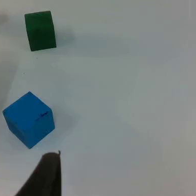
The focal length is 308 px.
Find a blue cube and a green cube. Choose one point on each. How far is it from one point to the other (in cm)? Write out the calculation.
Blue cube: at (29, 118), depth ≈ 41.4 cm
Green cube: at (40, 31), depth ≈ 53.9 cm
Gap in the image plane ≈ 14.1 cm
Depth gap = 53.9 - 41.4 = 12.5 cm
Distance = sqrt(gap in the image plane^2 + depth gap^2) = sqrt(14.1^2 + 12.5^2) = 18.8 cm
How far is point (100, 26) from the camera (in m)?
0.61
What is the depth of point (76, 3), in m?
0.66
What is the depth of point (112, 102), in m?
0.49
